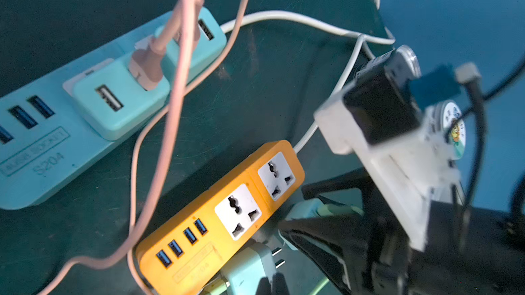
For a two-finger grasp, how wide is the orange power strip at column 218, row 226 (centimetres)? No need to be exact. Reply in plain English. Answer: That'd be about 5 cm.
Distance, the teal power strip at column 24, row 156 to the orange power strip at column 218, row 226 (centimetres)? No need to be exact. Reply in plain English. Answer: Approximately 12 cm.
